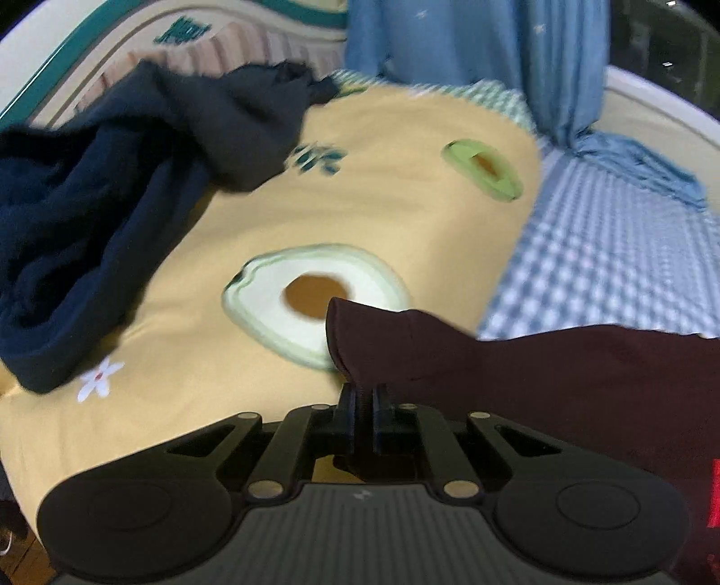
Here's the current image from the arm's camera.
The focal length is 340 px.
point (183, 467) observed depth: 6.2cm
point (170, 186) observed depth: 27.6cm
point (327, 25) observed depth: 85.0cm
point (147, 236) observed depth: 25.5cm
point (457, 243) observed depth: 31.3cm
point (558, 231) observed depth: 51.2cm
